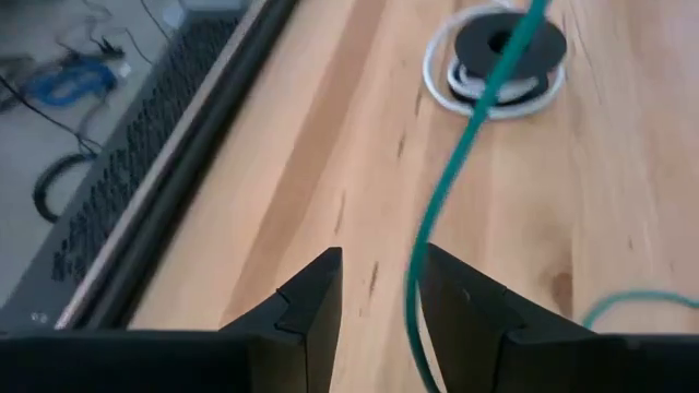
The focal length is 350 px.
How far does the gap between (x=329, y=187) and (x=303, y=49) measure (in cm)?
13.7

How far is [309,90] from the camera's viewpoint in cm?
26.9

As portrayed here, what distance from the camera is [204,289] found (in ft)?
0.659

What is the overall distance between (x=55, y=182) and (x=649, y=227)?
1.620m

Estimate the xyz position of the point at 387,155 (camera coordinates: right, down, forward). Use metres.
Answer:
(0.023, -0.029, 0.232)

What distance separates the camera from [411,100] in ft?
0.831

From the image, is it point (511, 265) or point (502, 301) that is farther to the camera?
point (511, 265)

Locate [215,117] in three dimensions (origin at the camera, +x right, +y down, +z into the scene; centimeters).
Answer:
(-9.3, -5.6, 24.1)

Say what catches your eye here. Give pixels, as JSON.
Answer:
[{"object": "black cord", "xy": [40, 194]}]

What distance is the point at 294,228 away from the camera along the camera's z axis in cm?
21.4

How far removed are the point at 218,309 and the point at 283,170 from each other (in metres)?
0.094

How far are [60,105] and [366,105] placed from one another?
68.26 inches

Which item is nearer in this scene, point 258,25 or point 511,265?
point 511,265

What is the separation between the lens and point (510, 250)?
0.632 ft

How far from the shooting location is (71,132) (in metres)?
1.365

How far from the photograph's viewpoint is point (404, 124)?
0.243m

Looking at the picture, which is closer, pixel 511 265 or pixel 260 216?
pixel 511 265

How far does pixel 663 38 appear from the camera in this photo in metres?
0.256
